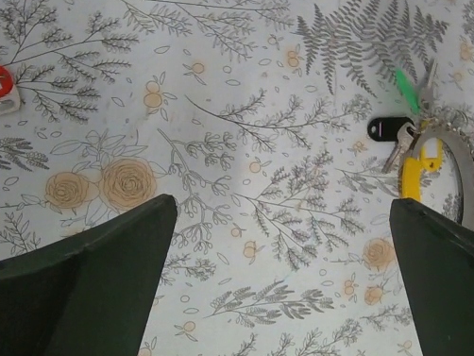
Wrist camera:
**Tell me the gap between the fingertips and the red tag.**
Approximately 220 millimetres.

